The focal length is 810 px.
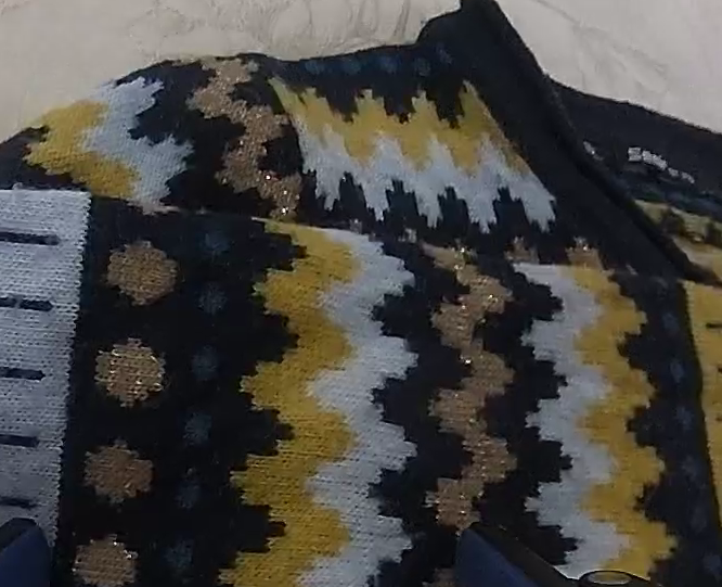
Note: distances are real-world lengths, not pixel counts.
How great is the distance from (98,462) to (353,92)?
0.113m

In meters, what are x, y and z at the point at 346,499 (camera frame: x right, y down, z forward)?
(-0.002, 0.038, 0.145)

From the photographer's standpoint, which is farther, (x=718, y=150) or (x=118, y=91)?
(x=718, y=150)

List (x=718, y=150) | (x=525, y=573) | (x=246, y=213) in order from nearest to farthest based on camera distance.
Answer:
1. (x=525, y=573)
2. (x=246, y=213)
3. (x=718, y=150)

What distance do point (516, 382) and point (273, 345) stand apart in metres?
0.053

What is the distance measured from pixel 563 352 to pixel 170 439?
8.8cm

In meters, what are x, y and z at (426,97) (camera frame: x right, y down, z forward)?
(0.018, -0.051, 0.207)

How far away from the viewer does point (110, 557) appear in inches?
5.07

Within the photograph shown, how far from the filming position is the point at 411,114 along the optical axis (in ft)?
0.663

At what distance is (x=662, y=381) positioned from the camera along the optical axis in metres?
0.183

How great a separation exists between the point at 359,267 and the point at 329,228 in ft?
0.037

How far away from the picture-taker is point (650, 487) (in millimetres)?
169

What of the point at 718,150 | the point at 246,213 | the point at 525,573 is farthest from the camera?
the point at 718,150

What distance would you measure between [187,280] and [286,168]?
0.039 meters

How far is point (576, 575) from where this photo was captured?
153 millimetres

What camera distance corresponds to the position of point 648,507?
6.54 inches

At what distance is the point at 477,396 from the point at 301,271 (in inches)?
1.74

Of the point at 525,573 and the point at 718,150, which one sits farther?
the point at 718,150

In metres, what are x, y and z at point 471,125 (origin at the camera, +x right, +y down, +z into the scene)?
(0.029, -0.044, 0.206)

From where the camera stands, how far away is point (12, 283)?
0.143m

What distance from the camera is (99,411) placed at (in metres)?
0.139

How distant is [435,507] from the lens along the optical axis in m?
0.150
